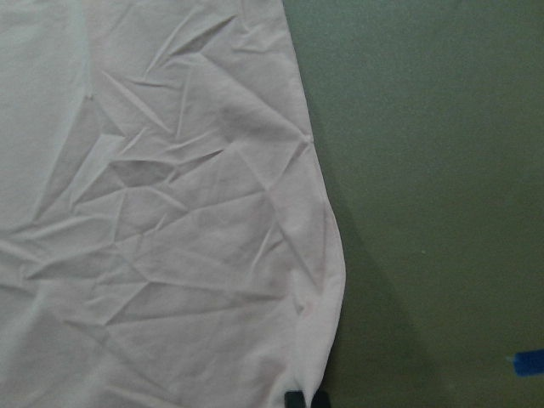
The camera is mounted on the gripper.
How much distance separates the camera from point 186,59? Roughly 0.215m
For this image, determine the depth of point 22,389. Roughly 0.203m
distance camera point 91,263 Roughly 0.206m
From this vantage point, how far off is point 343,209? Roughly 0.192m
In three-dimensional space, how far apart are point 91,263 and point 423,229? Roughly 0.169m
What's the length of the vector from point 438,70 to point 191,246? Roughly 0.152m
